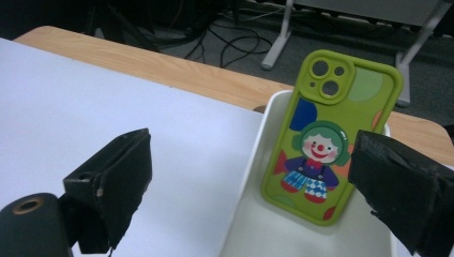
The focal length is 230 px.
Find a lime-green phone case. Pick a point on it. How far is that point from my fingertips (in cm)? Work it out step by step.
Where the fingertips would meet: at (245, 141), depth ≈ 11.2 cm
Lime-green phone case: at (347, 90), depth ≈ 18.8 cm
Ahead = object depth − fingertip depth = 18.8 − 11.2 = 7.6 cm
Right of the fingertips ≈ 8.9 cm
Down from the fingertips ≈ -3.7 cm
Total distance = √(ahead² + right² + down²) = √(7.6² + 8.9² + (-3.7)²) = 12.3 cm
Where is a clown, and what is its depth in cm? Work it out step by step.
Position in the image: (320, 141)
Edge pixels: (305, 187), (331, 122)
Apparent span = √((331 − 305)² + (187 − 122)²) = 70 px
True span ≈ 6.5 cm
Distance = focal length × true span / apparent span = 230 × 6.5 / 70 = 21.4 cm
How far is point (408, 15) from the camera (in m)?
1.248
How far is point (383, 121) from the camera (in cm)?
18.3
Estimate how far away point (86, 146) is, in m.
0.288
